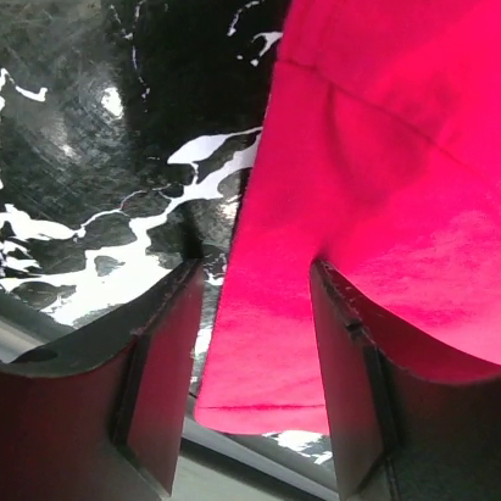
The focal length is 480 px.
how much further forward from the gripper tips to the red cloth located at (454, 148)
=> 1.1 centimetres
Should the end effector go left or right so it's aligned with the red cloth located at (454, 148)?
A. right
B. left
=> A.
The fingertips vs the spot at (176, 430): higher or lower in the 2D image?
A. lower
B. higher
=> B.
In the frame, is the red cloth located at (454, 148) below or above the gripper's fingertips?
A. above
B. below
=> A.
